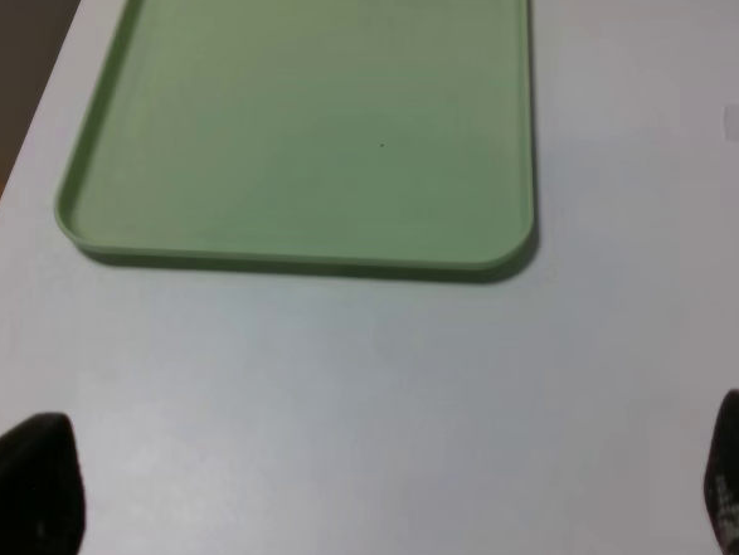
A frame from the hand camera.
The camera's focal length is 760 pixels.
**Distance from camera: which is greater, the spot at (34, 71) or the spot at (507, 89)?**
the spot at (34, 71)

**Distance from camera: which is greater, the spot at (120, 102) or the spot at (540, 280)?**
the spot at (120, 102)

**Distance from camera: which is greater, the spot at (609, 268) or the spot at (436, 56)?**
the spot at (436, 56)

**The spot at (24, 207) is how far from the camera (inches)?**
Approximately 17.3 inches.

**Please determine how far apart the spot at (507, 89) and the spot at (24, 207) are. [inches]**
11.5 inches or so.

**Determine the distance from the spot at (540, 280) to the spot at (609, 268). [inches]**
Somewhere around 1.4 inches.

